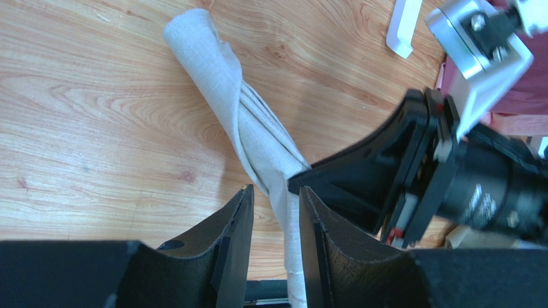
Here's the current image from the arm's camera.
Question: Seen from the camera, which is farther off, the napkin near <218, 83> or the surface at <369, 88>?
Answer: surface at <369, 88>

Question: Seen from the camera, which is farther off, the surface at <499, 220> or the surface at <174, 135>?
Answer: surface at <174, 135>

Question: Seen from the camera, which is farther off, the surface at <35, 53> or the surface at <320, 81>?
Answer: surface at <320, 81>

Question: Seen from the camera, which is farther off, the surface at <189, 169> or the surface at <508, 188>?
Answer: surface at <189, 169>

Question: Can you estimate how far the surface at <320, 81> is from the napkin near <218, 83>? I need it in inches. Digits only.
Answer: 7.0

